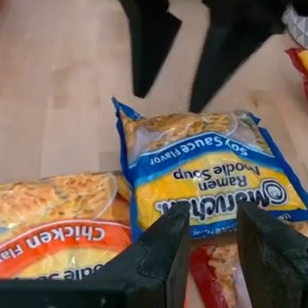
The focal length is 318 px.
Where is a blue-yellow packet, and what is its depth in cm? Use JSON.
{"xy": [208, 172], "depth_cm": 21.4}
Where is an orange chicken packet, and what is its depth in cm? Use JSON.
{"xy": [37, 221], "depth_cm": 19.2}
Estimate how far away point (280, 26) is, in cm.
19.5
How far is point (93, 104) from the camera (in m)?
0.300
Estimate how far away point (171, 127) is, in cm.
23.2
